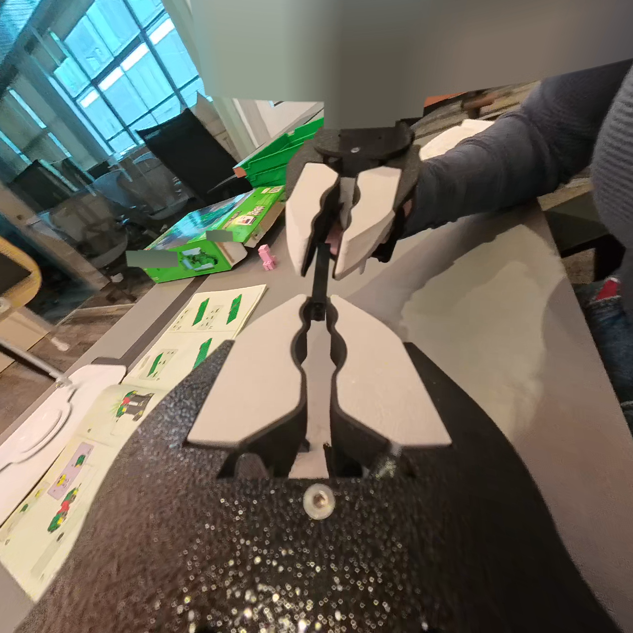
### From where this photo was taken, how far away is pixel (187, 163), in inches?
about 50.3 inches

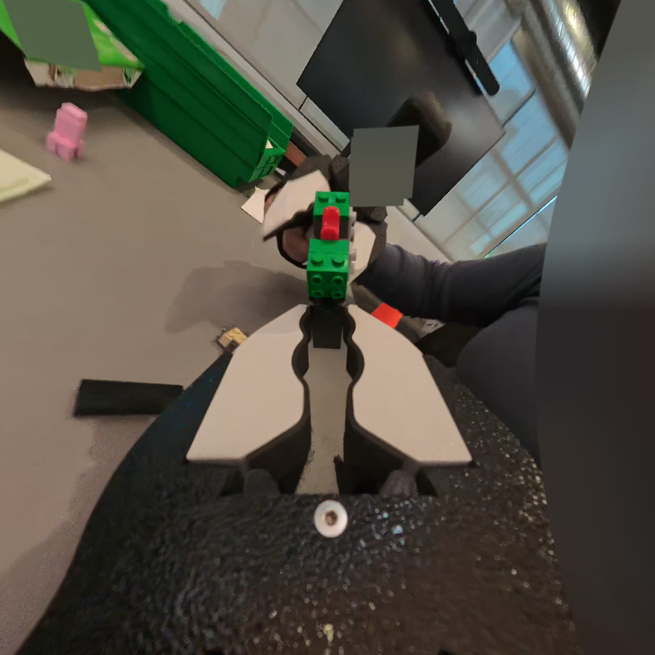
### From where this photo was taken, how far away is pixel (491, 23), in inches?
about 112.9 inches

